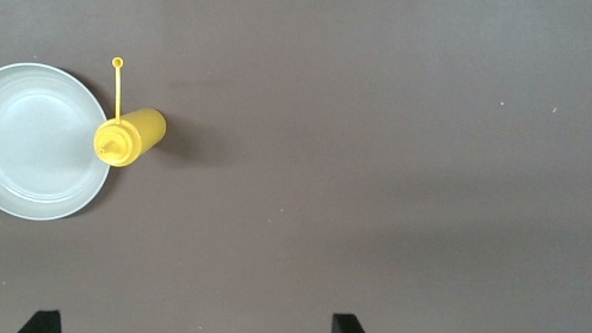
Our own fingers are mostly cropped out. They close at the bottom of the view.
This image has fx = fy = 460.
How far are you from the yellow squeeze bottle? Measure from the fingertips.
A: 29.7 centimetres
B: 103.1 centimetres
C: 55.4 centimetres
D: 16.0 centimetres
A
